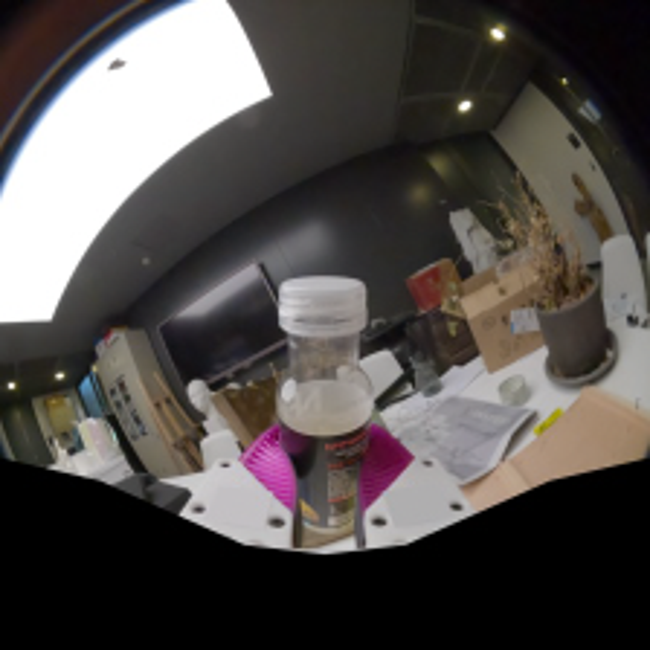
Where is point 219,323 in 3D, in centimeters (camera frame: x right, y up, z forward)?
(-113.6, 0.1, 251.7)

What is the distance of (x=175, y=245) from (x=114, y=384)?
79.55 inches

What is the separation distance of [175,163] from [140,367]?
2.25 meters

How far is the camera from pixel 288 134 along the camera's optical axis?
65.26 inches

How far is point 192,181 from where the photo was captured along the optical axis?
1.60 metres

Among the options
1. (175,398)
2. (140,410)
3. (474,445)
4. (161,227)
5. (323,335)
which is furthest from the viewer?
(175,398)

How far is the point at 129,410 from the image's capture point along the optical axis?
2.35 m

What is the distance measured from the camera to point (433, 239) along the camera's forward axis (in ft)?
7.93

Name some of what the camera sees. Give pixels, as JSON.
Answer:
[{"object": "bright ceiling panel", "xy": [132, 146]}, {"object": "clear plastic water bottle", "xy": [326, 393]}, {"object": "light tabletop", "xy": [541, 393]}]

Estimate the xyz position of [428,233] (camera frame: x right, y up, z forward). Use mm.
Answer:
(1077, 956, 2425)

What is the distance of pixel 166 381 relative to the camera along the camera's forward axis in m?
2.69

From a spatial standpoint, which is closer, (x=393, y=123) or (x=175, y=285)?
(x=393, y=123)

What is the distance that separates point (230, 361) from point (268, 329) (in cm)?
54.5

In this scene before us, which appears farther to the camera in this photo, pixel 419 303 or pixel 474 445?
pixel 419 303

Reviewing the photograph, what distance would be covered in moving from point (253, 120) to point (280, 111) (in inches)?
8.07

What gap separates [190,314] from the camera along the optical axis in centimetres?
255.4

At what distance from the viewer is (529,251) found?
43.3 centimetres

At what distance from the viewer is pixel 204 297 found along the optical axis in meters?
2.54
